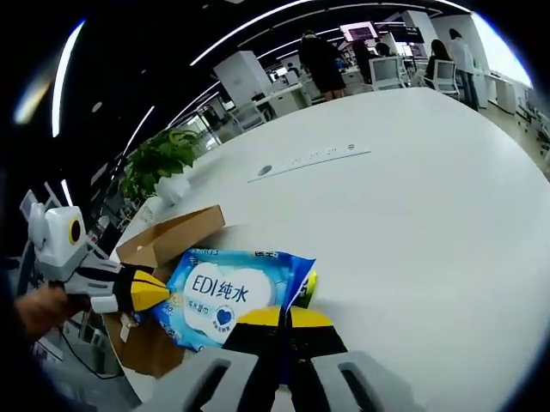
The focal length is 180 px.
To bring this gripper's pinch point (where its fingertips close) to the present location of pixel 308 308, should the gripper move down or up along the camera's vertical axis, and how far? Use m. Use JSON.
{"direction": "down", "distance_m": 0.035}

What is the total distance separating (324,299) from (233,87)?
5.86 metres

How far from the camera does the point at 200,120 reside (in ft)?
15.93

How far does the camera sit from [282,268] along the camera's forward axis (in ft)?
0.47

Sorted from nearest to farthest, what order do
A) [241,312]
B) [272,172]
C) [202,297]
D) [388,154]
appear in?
[241,312] < [202,297] < [388,154] < [272,172]

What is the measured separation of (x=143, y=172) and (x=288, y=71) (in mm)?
5603

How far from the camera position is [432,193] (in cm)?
18.0

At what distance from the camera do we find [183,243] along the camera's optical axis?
228mm

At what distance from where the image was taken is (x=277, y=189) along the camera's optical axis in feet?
1.16

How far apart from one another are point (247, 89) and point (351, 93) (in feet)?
11.60

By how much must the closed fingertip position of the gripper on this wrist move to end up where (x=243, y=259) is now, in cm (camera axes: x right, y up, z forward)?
(-4.7, 2.0, 3.3)

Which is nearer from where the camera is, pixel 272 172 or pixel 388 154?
pixel 388 154

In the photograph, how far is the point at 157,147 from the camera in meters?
0.51

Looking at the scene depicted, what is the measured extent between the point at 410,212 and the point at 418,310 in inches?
4.69

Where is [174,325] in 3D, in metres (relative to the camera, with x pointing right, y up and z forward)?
(-0.114, -0.110, 0.142)

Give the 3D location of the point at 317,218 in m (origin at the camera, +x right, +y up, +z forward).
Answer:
(0.048, 0.003, 0.251)

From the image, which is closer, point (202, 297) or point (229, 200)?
point (202, 297)

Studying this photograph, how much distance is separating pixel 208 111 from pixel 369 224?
6.37 meters

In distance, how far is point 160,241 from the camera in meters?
0.20

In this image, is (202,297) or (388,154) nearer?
(202,297)

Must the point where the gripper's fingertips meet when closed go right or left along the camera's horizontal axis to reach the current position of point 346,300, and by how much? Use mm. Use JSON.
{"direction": "right", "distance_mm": 51}

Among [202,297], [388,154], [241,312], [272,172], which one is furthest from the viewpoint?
[272,172]

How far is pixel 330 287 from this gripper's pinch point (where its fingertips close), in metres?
0.06

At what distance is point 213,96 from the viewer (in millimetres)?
4485

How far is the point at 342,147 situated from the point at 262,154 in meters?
0.27

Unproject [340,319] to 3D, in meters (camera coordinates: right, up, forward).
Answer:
(0.054, -0.093, 0.147)

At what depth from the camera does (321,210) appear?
0.844 feet
